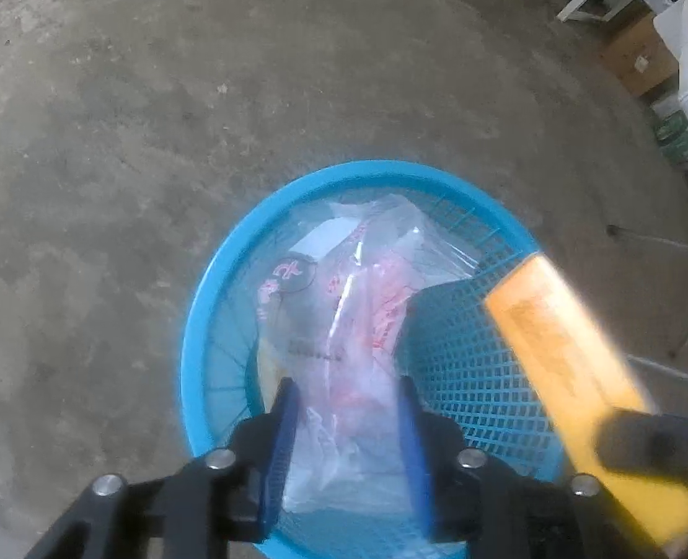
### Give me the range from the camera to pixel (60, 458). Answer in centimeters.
Approximately 27.5 centimeters.

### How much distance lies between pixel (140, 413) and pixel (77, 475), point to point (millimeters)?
My estimate is 104 millimeters.

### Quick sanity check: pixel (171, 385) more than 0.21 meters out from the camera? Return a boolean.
true

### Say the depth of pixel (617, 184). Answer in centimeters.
About 71.3 centimeters.

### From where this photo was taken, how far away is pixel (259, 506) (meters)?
Roughly 0.068 meters from the viewpoint.

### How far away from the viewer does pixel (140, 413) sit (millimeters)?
I'd say 319 millimeters.

